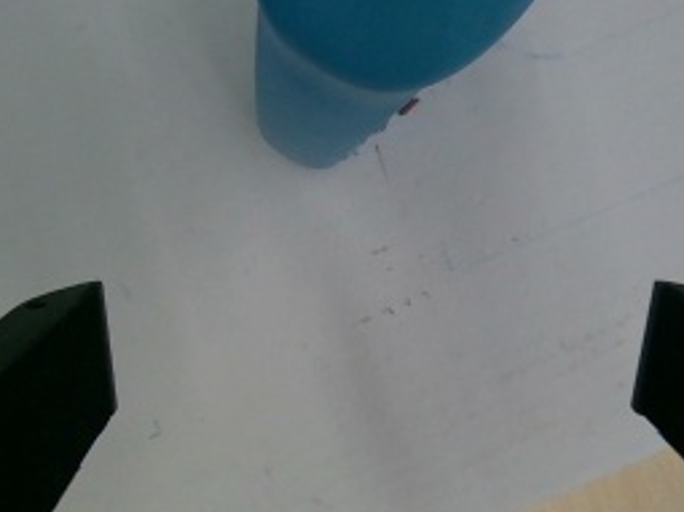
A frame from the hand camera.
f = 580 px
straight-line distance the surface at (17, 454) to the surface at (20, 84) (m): 0.21
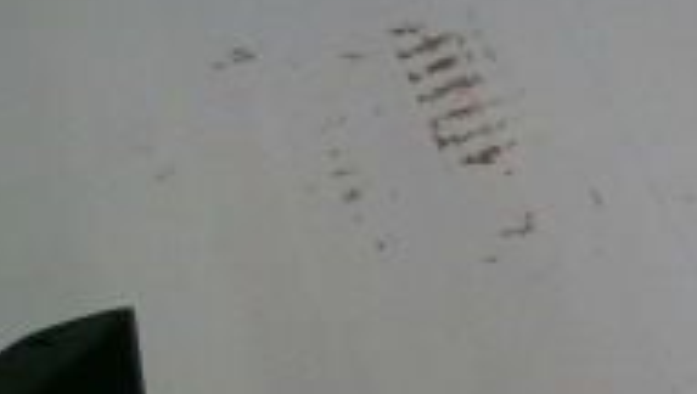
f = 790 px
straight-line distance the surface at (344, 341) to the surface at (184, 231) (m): 0.07
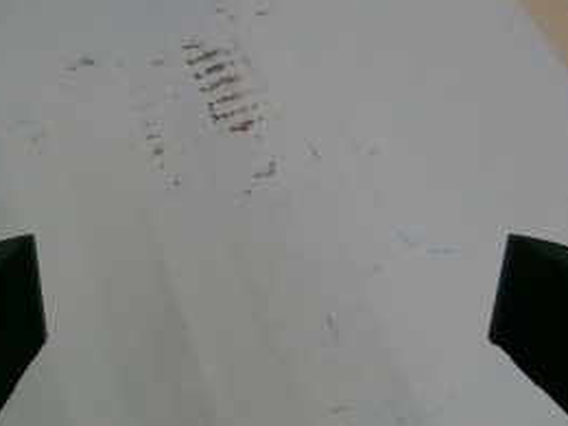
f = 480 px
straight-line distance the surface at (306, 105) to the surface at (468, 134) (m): 0.11
